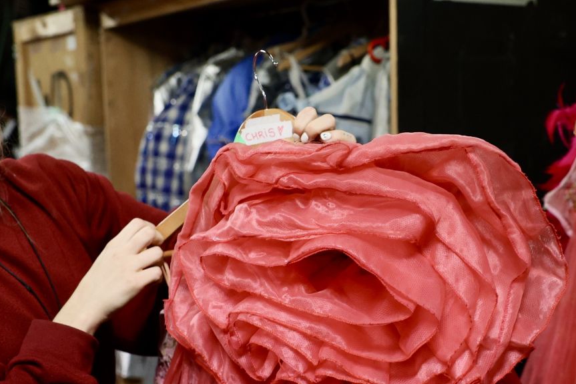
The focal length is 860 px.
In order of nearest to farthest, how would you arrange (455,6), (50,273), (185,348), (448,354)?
1. (448,354)
2. (185,348)
3. (50,273)
4. (455,6)

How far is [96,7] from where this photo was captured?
288 centimetres

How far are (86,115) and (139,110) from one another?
0.63 feet

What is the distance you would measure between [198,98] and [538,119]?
1.09 m

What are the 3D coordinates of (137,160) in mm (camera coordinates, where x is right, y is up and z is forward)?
(-519, 104, 3040)

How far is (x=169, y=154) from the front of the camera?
2.70 meters

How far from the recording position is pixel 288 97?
241 cm

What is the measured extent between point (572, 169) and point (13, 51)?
5.19 metres

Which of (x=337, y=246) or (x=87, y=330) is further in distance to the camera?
(x=87, y=330)

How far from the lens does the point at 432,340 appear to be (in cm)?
78

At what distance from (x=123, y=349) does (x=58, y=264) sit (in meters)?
0.15

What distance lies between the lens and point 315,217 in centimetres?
81

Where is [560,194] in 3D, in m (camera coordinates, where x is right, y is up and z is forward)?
(0.50, 0.00, 1.56)

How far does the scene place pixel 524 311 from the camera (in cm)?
83

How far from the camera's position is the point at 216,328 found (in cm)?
82

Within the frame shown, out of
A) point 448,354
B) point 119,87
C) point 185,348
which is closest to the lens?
point 448,354

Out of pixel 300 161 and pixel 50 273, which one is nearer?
pixel 300 161

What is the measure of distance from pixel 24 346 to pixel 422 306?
459 millimetres

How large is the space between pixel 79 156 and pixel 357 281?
225cm

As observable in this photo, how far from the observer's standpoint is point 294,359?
767 millimetres

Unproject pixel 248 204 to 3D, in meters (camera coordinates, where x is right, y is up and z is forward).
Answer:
(-0.04, -0.01, 0.85)

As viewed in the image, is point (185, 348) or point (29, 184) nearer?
point (185, 348)

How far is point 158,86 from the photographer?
293cm
